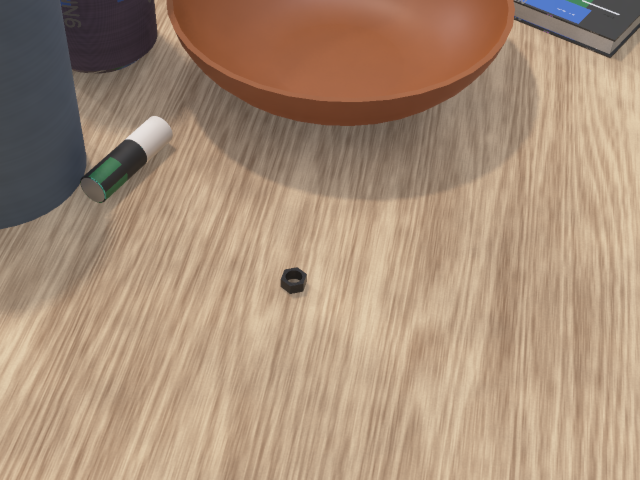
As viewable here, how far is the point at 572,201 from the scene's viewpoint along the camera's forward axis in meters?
0.482

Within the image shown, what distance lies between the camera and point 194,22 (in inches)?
20.89

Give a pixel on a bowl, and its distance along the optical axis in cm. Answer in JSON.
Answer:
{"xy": [342, 53], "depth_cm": 55.1}

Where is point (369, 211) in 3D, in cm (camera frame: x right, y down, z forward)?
(2.2, -1.3, 47.4)

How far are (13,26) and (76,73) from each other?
13.8 cm

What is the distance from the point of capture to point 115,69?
53.7 centimetres

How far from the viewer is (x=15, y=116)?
426mm

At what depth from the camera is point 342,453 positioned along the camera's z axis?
0.385 meters

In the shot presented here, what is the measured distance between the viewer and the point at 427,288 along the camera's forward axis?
442 mm

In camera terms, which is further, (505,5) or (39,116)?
(505,5)

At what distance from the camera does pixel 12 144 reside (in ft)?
1.422

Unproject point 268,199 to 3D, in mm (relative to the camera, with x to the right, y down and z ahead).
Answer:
(-23, -18, 478)

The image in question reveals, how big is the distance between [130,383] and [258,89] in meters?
0.141

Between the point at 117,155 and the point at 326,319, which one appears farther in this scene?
the point at 117,155

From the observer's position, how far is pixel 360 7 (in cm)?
57.7

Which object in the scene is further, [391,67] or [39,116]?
[391,67]

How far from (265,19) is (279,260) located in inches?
6.68

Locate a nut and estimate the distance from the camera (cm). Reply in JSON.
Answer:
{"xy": [293, 275], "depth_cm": 44.3}

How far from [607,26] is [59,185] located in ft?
0.966
